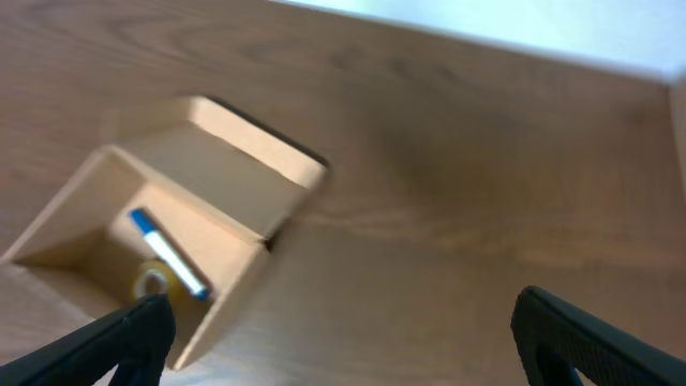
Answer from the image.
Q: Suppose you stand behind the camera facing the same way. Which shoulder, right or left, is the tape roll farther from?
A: Right.
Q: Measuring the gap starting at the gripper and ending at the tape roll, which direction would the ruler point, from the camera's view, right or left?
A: Left.
